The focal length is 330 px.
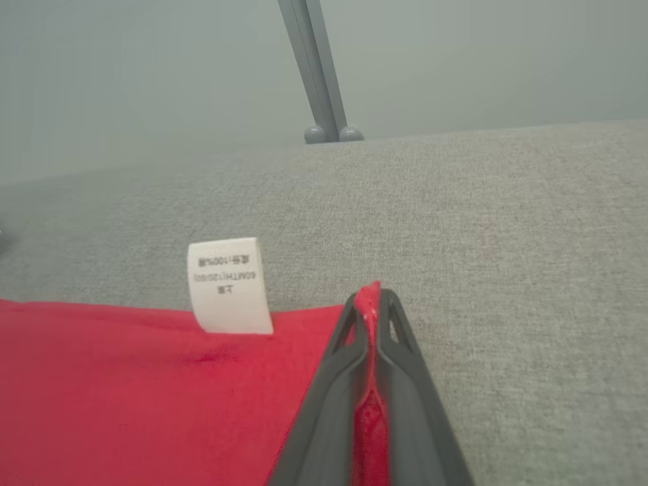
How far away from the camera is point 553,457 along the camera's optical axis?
0.076m

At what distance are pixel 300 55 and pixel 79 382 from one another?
0.515 metres

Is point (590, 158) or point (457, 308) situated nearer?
point (457, 308)

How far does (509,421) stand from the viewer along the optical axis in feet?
0.280

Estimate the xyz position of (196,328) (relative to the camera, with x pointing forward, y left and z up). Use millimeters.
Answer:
(132, 49, -33)

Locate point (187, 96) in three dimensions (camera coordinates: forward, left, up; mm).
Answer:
(613, 232, 249)

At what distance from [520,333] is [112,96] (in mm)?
765

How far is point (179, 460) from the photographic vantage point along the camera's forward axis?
95 millimetres

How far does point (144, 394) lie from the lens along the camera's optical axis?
115mm

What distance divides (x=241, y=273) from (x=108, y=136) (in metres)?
0.765

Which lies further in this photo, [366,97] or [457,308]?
[366,97]

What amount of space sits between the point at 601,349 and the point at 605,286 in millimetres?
28

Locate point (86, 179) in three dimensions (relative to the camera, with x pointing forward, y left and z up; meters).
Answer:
(0.320, 0.210, 0.055)

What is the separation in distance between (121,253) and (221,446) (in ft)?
0.467

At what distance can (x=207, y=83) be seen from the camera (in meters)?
0.588

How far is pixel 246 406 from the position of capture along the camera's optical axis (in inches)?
4.03

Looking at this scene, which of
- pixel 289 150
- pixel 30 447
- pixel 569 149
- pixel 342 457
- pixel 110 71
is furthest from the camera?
pixel 110 71

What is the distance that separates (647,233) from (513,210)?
0.176 feet

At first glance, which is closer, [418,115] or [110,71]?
[418,115]

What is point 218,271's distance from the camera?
0.110 m

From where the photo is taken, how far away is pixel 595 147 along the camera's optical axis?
0.176m

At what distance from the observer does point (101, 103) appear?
2.202 feet

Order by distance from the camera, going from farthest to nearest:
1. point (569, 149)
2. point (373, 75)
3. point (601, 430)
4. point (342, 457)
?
point (373, 75) → point (569, 149) → point (601, 430) → point (342, 457)
